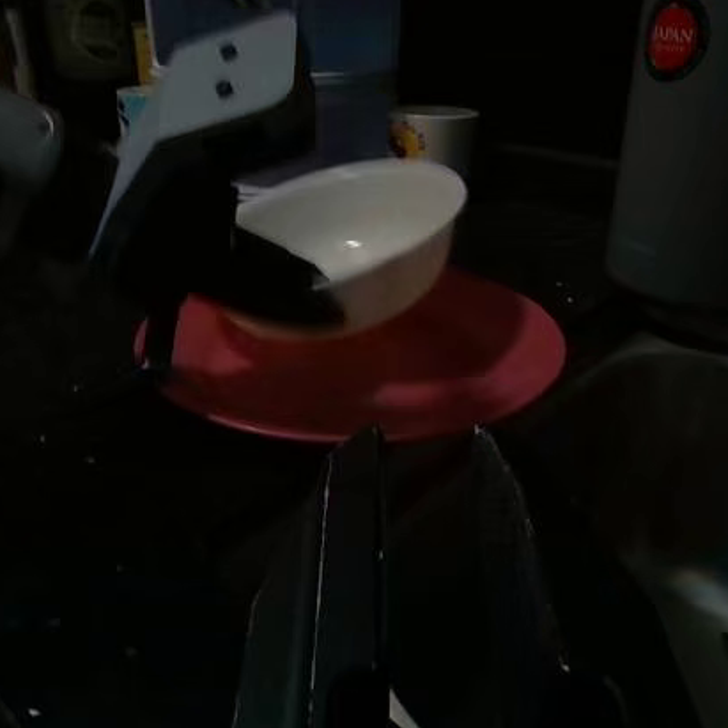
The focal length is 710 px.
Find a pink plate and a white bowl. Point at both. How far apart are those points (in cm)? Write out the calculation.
Pink plate: at (464, 358), depth ≈ 35.5 cm
White bowl: at (369, 224), depth ≈ 38.1 cm
Offset in the image plane ≈ 8.6 cm
Depth offset = 38.1 - 35.5 = 2.6 cm
Total distance = sqrt(offset in the image plane^2 + depth offset^2) = sqrt(8.6^2 + 2.6^2) = 9.0 cm
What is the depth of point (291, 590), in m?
0.075
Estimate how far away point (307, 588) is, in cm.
7.4
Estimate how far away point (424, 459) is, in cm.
32.8
